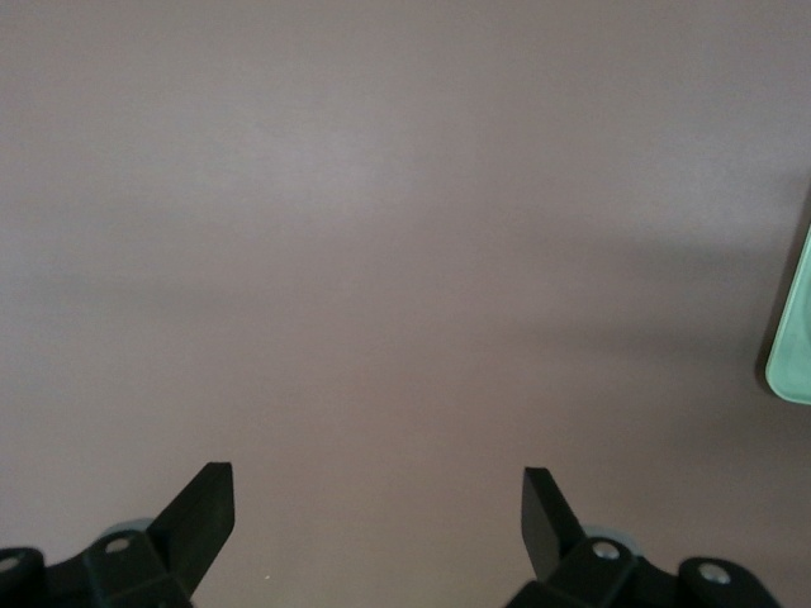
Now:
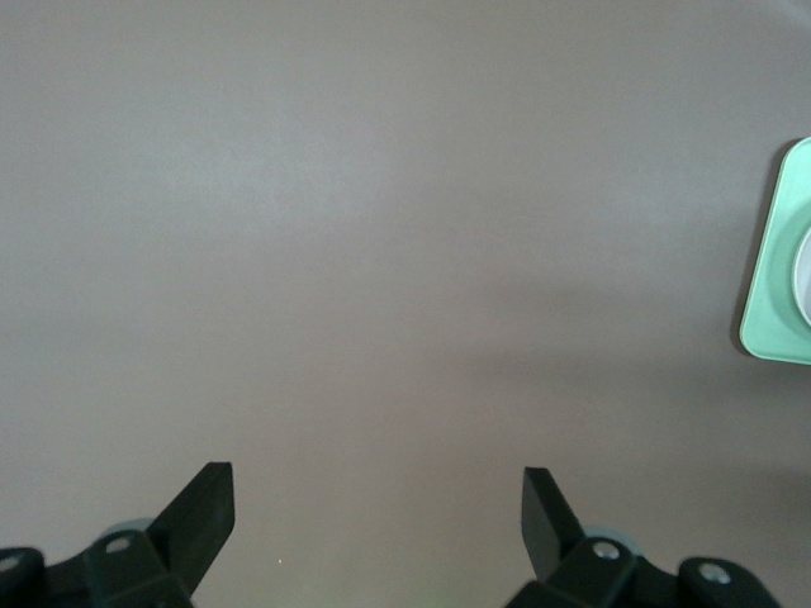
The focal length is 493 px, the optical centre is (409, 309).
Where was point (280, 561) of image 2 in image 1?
[273, 573]
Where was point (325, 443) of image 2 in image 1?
[312, 464]
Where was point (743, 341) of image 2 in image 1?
[769, 380]
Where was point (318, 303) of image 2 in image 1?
[301, 325]
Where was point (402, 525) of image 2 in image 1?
[390, 548]
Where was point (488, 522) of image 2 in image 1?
[478, 553]
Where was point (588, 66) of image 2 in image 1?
[591, 67]
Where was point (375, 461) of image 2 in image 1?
[362, 485]
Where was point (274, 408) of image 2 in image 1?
[262, 427]
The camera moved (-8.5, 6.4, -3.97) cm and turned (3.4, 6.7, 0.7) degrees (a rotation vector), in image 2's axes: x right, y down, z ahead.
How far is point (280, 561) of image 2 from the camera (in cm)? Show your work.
In image 1: (273, 573)
Lens distortion: small
Without the rotation = (273, 573) rotated by (-3.4, -6.7, -0.7) degrees = (206, 626)
Parallax in x = 206 − 280 = -74 px
Pixels from centre = 206 − 409 = -203 px
Depth = (focal length × move right − pixels from centre × move ahead) / parallax = (493 × (-8.5) − (-203) × (-3.97)) / (-74) = (-4190.5 − 805.91) / (-74) = -4996.41 / (-74) = 67.5 cm
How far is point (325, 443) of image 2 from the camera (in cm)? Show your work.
In image 1: (312, 464)
Lens distortion: small
Without the rotation = (312, 464) rotated by (-3.4, -6.7, -0.7) degrees = (250, 504)
Parallax in x = 250 − 325 = -75 px
Pixels from centre = 250 − 409 = -159 px
Depth = (focal length × move right − pixels from centre × move ahead) / parallax = (493 × (-8.5) − (-159) × (-3.97)) / (-75) = (-4190.5 − 631.23) / (-75) = -4821.73 / (-75) = 64.3 cm
